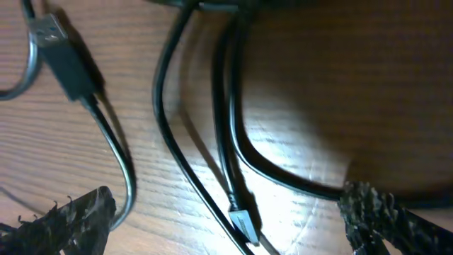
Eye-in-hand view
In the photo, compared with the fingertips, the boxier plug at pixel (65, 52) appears higher.
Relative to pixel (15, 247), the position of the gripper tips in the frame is higher.
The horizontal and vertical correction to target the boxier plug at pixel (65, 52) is 75 mm left and 58 mm up.
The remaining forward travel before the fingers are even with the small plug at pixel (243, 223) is 11 mm.
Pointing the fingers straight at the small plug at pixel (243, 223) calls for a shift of 9 mm right and 19 mm down.
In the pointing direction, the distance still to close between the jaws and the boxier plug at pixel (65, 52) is 40 mm.
